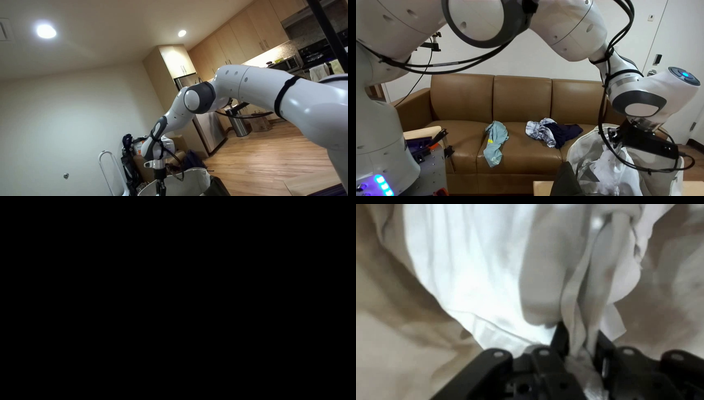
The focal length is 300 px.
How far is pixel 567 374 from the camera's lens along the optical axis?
10.5 centimetres

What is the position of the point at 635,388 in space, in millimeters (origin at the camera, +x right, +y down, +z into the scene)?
(36, 29, 102)

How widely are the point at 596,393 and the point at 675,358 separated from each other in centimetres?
3.6

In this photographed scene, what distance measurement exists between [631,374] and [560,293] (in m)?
0.058

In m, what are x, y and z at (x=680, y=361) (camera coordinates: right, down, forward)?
(0.060, 0.024, 0.121)

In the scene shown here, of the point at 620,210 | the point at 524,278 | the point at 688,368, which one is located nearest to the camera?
the point at 688,368

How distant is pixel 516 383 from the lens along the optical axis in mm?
116

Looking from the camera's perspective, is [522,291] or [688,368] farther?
[522,291]

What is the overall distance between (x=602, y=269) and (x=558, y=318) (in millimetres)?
34

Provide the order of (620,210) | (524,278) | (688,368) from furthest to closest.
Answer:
(524,278) > (620,210) > (688,368)

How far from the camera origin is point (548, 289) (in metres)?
0.157

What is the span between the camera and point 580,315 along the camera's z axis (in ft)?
0.493

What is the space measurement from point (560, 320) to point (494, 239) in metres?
0.059

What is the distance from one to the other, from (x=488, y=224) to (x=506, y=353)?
0.266 ft

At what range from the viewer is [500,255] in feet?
0.564

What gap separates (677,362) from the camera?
0.396ft

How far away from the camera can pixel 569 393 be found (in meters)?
0.094

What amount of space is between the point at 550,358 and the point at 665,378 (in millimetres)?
43

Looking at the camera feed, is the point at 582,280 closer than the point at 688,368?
No

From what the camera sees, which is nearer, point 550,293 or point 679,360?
point 679,360

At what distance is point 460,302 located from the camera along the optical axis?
19.9 centimetres

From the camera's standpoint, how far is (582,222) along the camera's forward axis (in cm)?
15.2

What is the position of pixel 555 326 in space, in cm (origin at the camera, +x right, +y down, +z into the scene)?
(1.4, 1.3, 15.8)
